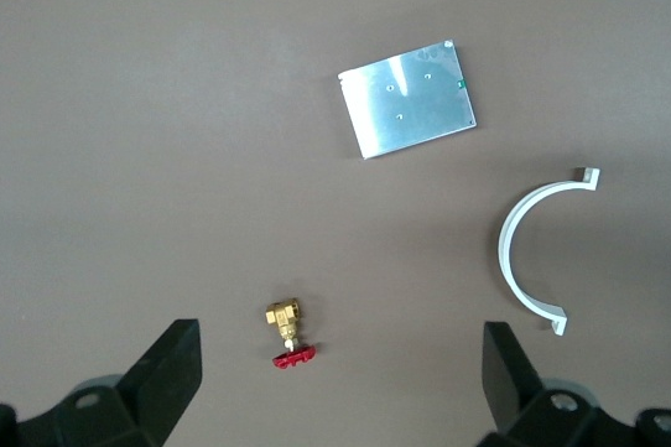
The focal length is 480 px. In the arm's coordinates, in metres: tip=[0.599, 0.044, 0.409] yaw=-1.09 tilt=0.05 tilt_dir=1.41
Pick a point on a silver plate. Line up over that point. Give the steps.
Silver plate: pixel (407, 99)
Where the gripper would land: (378, 198)
Offset right in the picture ≈ 0.037 m
Offset up in the picture ≈ 0.114 m
Picture right, in the arm's axes = (cos(yaw), sin(yaw)) = (cos(-1.09), sin(-1.09)) = (0.462, -0.887)
Picture up, in the arm's axes = (-sin(yaw), cos(yaw)) = (0.887, 0.462)
Move = offset right × picture right + offset up × picture up = 0.037 × (0.462, -0.887) + 0.114 × (0.887, 0.462) = (0.118, 0.020) m
Goal = tip + move = (0.599, 0.044) + (0.118, 0.020) = (0.717, 0.064) m
Length of the move = √(0.118² + 0.020²) = 0.120 m
Lined up before moving (within 0.02 m)? 0.120 ≥ 0.02, so no
